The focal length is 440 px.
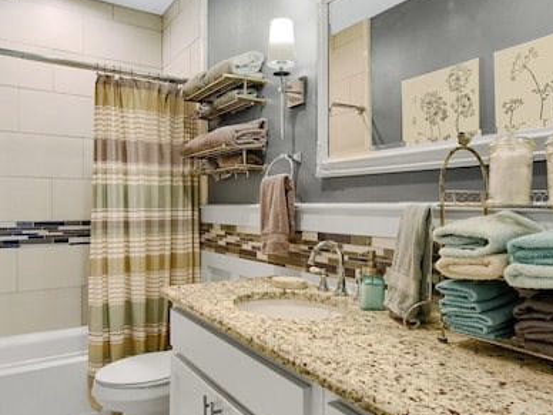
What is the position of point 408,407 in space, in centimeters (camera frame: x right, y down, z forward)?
(20, 31, 67)

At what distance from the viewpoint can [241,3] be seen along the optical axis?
2.24m

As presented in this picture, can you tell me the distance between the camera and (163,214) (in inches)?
98.3

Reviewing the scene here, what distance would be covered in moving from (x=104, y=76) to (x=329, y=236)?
1606 mm

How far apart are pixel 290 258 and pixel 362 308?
1.89 ft

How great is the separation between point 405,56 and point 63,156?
2.31 meters

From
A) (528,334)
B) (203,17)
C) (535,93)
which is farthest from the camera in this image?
(203,17)

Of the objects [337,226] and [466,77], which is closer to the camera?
[466,77]

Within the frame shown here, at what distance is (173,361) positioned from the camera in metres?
1.55

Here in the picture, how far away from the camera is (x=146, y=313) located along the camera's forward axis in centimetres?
248

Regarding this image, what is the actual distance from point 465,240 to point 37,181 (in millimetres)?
2635

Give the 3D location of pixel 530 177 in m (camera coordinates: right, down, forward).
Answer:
(0.57, -0.07, 0.99)

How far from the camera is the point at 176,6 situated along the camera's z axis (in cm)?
295

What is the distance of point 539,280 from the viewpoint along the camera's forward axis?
2.57 ft

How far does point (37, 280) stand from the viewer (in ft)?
8.93

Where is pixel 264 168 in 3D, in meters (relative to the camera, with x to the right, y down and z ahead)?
(-0.06, -0.18, 2.03)

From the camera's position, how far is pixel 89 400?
242 cm

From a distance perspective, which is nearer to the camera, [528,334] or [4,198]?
[528,334]

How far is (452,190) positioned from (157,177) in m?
1.73

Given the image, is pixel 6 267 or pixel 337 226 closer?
pixel 337 226

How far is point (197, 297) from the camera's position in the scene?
143 cm

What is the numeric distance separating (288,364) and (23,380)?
196 centimetres

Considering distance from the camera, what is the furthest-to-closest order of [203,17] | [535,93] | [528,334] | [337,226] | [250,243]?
[203,17] > [250,243] > [337,226] > [535,93] > [528,334]
